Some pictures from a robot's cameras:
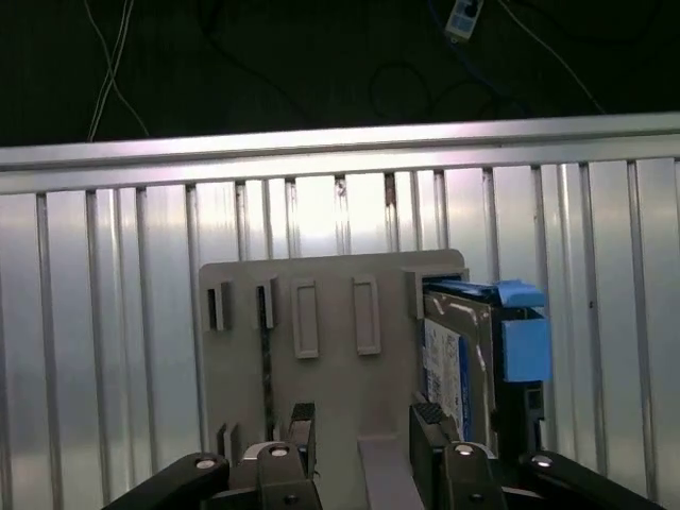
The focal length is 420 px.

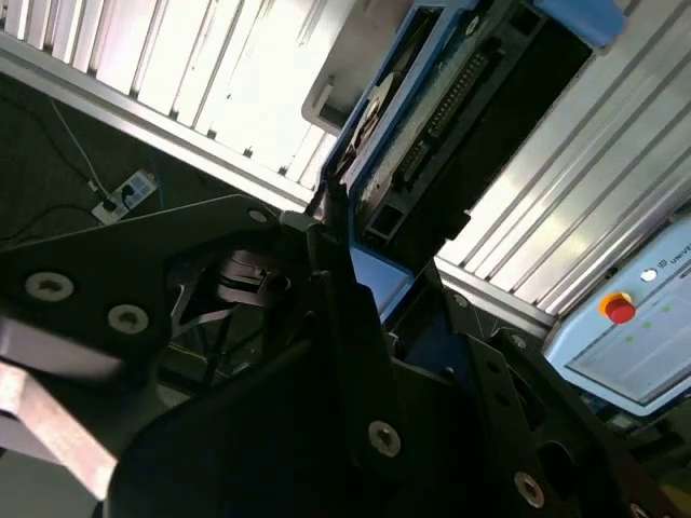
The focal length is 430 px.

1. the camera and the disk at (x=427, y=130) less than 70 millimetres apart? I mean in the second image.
no
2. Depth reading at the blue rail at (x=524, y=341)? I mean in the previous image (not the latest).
178 millimetres
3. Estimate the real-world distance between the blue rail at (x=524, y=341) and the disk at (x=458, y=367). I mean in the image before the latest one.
55 millimetres
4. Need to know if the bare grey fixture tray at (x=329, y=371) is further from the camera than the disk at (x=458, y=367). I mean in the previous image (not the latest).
yes
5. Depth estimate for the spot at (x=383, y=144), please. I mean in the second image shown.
133 millimetres
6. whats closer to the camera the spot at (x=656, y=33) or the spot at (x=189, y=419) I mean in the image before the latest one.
the spot at (x=189, y=419)
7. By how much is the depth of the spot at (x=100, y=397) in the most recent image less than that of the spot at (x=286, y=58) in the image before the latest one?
1111 millimetres
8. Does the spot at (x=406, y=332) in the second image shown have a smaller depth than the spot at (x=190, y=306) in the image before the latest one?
yes
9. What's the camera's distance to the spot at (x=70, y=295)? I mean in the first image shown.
331 millimetres
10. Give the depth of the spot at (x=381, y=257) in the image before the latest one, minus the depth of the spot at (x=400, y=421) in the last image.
262 millimetres
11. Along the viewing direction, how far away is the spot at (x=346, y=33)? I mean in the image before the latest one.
1174 millimetres
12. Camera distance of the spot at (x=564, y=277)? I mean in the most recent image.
524 millimetres
